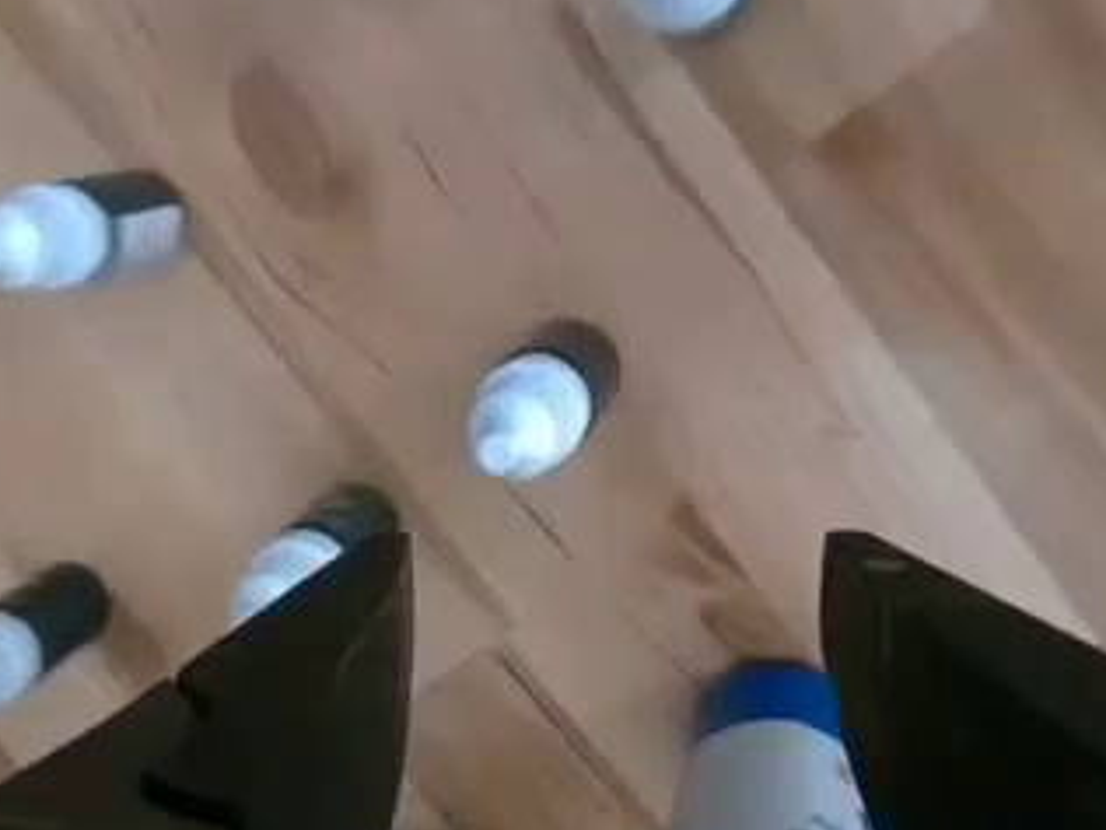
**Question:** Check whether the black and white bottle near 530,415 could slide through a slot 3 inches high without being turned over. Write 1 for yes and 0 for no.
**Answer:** 1

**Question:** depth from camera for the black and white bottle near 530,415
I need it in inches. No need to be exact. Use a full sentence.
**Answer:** The black and white bottle near 530,415 appears at a camera distance of 7 inches.

